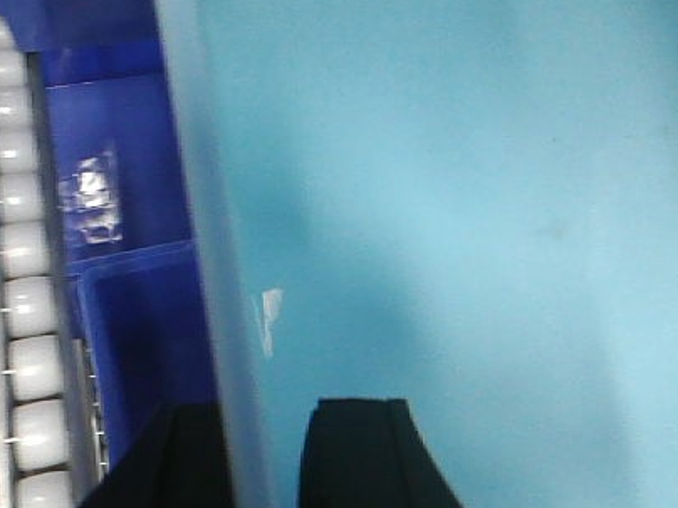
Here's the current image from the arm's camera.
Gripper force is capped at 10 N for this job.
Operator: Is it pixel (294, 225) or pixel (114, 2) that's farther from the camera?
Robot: pixel (114, 2)
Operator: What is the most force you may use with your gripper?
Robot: I may use at most 10 N of gripper force.
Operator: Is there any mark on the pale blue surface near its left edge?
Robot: Yes, there is a small whitish scuff or scrap-like mark there.
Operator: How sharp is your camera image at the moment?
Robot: The image is rather soft and blurry, without much fine detail.
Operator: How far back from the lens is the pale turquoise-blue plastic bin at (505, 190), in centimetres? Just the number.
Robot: 20.2
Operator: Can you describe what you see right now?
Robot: I see a large light blue surface with a raised edge, dark blue bins and a row of white rollers on the left, and dark gripper fingers at the bottom.
